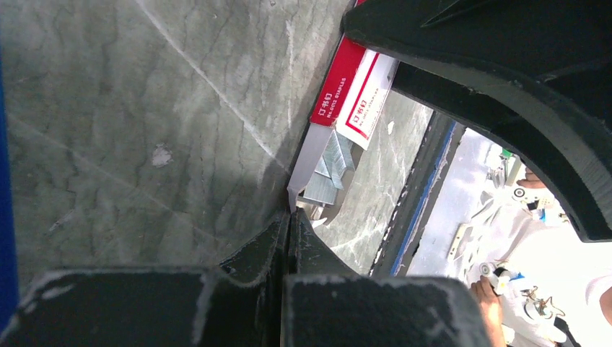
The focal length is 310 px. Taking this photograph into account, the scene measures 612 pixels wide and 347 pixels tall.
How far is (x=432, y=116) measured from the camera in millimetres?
275

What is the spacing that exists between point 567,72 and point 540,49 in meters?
0.011

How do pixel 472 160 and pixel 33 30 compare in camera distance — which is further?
pixel 472 160

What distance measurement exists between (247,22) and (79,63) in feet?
0.170

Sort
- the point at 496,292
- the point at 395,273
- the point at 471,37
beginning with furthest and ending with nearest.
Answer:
the point at 496,292
the point at 395,273
the point at 471,37

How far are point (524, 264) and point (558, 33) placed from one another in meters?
1.068

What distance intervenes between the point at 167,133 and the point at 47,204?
0.114ft

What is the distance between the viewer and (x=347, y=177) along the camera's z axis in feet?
0.560

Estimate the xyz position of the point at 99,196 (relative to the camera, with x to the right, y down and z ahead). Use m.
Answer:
(-0.057, 0.006, 0.085)

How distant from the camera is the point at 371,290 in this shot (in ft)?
0.108

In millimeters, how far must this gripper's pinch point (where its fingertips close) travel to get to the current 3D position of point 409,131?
140

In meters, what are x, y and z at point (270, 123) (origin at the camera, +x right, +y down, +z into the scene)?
(-0.014, -0.021, 0.127)

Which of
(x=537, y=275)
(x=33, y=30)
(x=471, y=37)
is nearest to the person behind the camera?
(x=33, y=30)

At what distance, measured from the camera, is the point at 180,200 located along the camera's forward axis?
4.16 inches

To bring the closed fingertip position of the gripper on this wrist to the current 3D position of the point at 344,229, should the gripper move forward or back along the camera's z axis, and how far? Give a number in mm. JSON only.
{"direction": "forward", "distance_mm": 63}

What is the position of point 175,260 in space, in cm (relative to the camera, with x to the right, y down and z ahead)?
(-4.7, 3.1, 11.2)

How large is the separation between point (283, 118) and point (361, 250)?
15.5 cm

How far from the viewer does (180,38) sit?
3.46 inches

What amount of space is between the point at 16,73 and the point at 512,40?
0.129 metres

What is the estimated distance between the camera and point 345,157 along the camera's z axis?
0.162 m

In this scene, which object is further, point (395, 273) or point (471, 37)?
point (395, 273)

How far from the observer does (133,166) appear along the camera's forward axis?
0.090 m

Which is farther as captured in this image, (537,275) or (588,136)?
(537,275)

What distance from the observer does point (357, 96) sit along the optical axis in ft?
0.457

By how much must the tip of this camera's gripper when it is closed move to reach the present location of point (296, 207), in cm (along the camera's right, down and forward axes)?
(0.2, -0.3, -1.3)

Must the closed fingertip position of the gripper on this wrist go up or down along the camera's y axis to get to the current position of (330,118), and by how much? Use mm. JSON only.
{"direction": "up", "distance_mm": 42}

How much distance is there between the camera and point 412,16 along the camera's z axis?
0.118 meters
